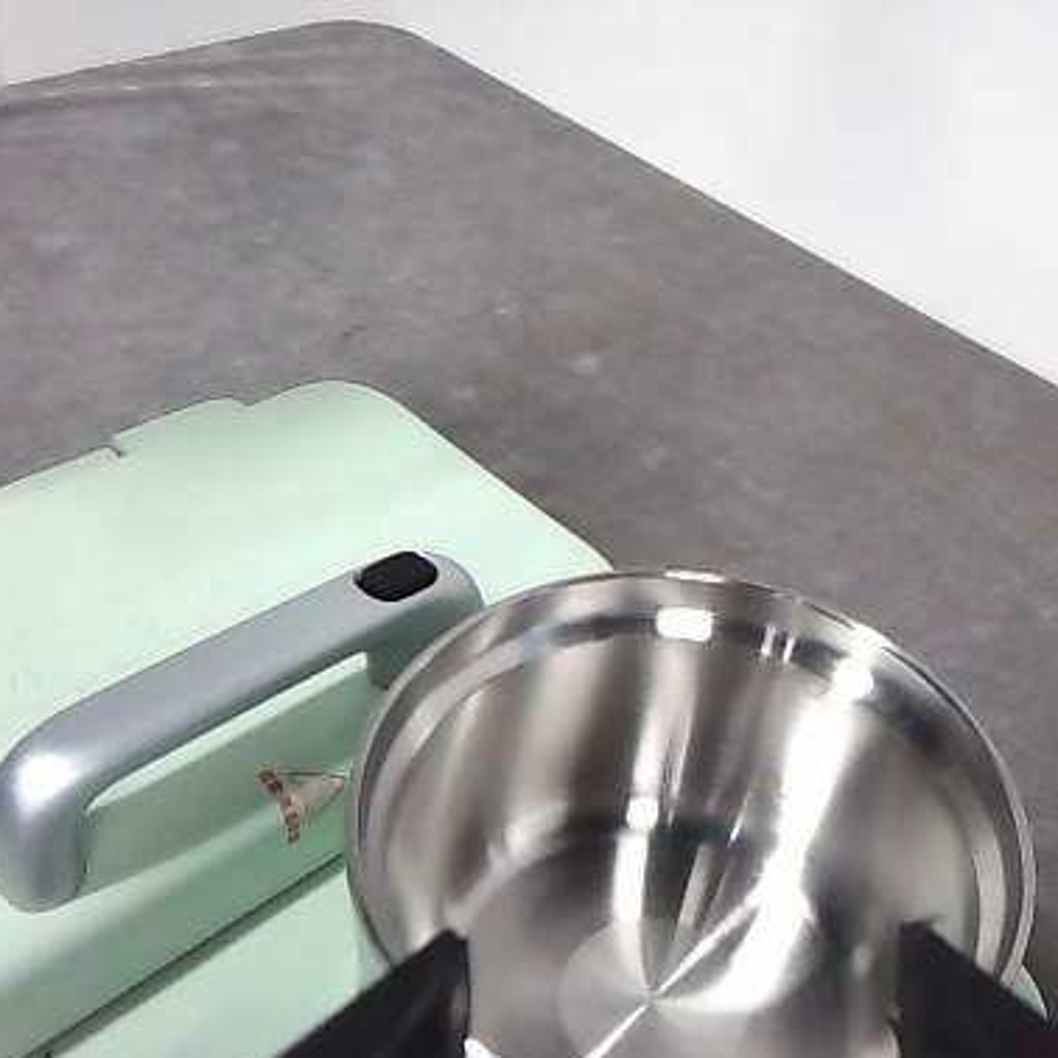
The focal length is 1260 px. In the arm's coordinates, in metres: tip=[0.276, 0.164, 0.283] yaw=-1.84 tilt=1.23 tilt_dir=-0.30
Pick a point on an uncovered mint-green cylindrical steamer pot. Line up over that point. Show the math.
Uncovered mint-green cylindrical steamer pot: at (687, 843)
Where the gripper would land: below the picture
Error right in the picture ≈ 0.019 m
Error up in the picture ≈ 0.169 m
Picture right, in the arm's axes = (cos(yaw), sin(yaw)) = (cos(-1.84), sin(-1.84)) = (-0.266, -0.964)
Picture up, in the arm's axes = (-sin(yaw), cos(yaw)) = (0.964, -0.266)
Move = error right · picture right + error up · picture up = 0.019 · (-0.266, -0.964) + 0.169 · (0.964, -0.266) = (0.158, -0.063) m
Target = tip + move = (0.276, 0.164) + (0.158, -0.063) = (0.434, 0.101) m
Distance to move = √(0.158² + (-0.063)²) = 0.170 m
Lined up to begin with (within 0.02 m)? 0.170 ≥ 0.02, so no
